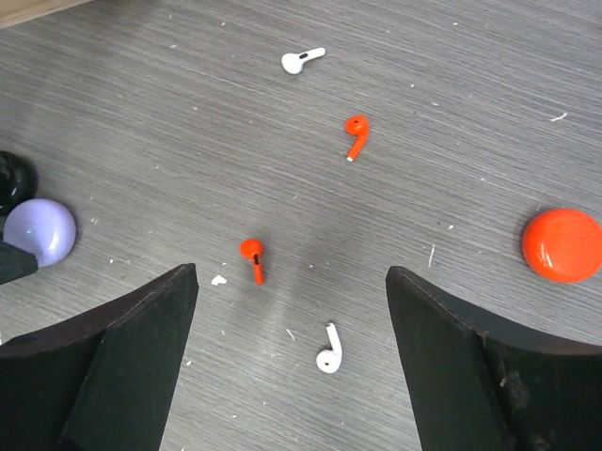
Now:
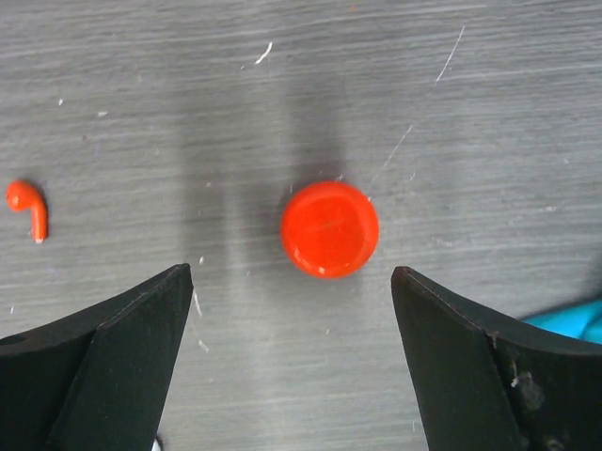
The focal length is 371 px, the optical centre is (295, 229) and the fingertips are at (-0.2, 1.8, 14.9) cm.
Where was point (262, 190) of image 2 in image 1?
[517, 200]
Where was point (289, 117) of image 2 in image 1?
[557, 162]
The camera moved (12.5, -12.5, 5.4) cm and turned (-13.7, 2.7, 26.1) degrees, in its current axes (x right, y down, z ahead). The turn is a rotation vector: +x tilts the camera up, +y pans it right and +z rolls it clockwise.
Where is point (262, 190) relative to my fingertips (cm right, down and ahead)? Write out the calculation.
In image 1: (517, 200)
Lens distortion: small
Corrected for the turn = (517, 200) rotated by (13.7, -2.7, -26.1) degrees = (454, 14)
Parallax in x = 454 - 262 = 192 px
Pixels from centre = 454 - 295 = 159 px
Depth = (focal length × move right - pixels from centre × move ahead) / parallax = (371 × 12.5 - 159 × 5.4) / 192 = (4637.5 - 858.6) / 192 = 3778.9 / 192 = 19.7 cm
Right of the camera = (x - centre x) × depth / focal length = (262 - 295) × 19.7 / 371 = -1.8 cm
Down from the camera = (y - centre y) × depth / focal length = (190 - 229) × 19.7 / 371 = -2.1 cm
From the fingertips = (right, down, depth) - fingertips = (-1.8, -2.1, 19.7) - (-0.2, 1.8, 14.9) = (-1.6, -3.9, 4.8) cm
If I closed now, would that point be between the fingertips? no
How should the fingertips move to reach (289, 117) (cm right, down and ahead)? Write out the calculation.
In image 1: (557, 162)
Lens distortion: small
Corrected for the turn = (557, 162) rotated by (13.7, -2.7, -26.1) degrees = (479, -47)
Parallax in x = 479 - 289 = 190 px
Pixels from centre = 479 - 295 = 184 px
Depth = (focal length × move right - pixels from centre × move ahead) / parallax = (371 × 12.5 - 184 × 5.4) / 190 = (4637.5 - 993.6) / 190 = 3643.9 / 190 = 19.2 cm
Right of the camera = (x - centre x) × depth / focal length = (289 - 295) × 19.2 / 371 = -0.3 cm
Down from the camera = (y - centre y) × depth / focal length = (117 - 229) × 19.2 / 371 = -5.8 cm
From the fingertips = (right, down, depth) - fingertips = (-0.3, -5.8, 19.2) - (-0.2, 1.8, 14.9) = (-0.1, -7.6, 4.3) cm
If I closed now, would that point be between the fingertips? no
